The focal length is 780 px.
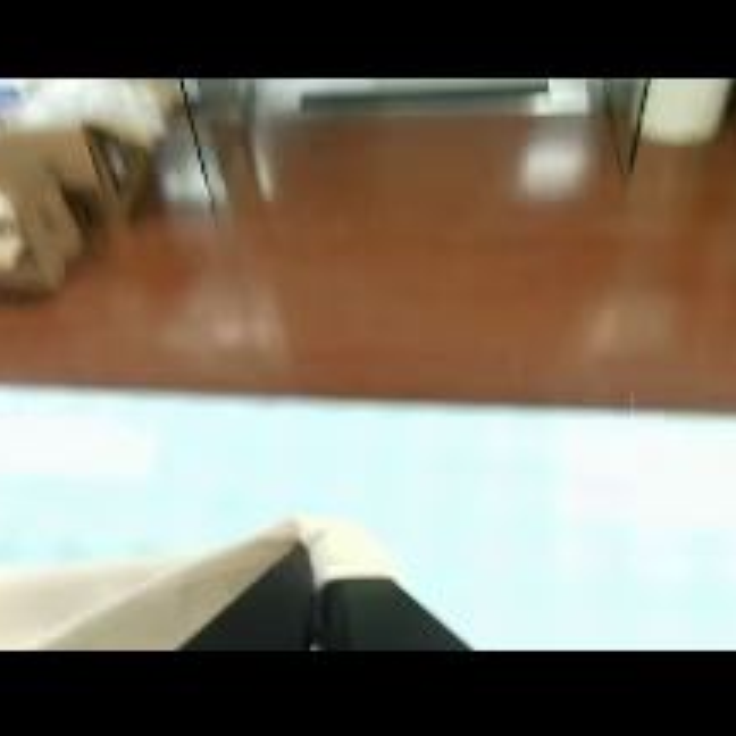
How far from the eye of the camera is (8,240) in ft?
5.819

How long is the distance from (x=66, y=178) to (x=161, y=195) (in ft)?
0.882

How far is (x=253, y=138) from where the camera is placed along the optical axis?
221.8cm

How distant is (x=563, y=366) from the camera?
1.476m

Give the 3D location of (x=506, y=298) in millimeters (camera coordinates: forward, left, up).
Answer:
(1644, -283, 143)

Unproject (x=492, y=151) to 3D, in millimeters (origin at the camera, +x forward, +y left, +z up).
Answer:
(2073, -318, 556)

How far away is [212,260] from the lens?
1.845 metres

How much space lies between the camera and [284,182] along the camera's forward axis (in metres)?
2.067

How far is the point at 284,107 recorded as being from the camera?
234.5 centimetres

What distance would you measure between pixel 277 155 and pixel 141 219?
42.6 cm

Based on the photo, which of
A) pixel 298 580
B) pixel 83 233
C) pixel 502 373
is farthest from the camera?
pixel 83 233

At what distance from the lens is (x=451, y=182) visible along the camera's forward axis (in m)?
1.985

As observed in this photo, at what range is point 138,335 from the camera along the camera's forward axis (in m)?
1.658

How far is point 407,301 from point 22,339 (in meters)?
0.844

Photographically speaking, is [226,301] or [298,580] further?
[226,301]

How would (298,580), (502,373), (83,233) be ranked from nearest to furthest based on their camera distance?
(298,580), (502,373), (83,233)

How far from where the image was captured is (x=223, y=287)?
176.2 centimetres

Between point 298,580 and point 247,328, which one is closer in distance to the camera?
point 298,580

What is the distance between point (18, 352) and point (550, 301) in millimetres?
1123

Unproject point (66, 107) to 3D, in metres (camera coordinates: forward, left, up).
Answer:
(1.791, 0.694, 0.600)

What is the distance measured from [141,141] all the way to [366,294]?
72.7 centimetres

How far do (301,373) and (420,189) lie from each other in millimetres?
686

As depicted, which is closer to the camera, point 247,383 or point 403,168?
point 247,383
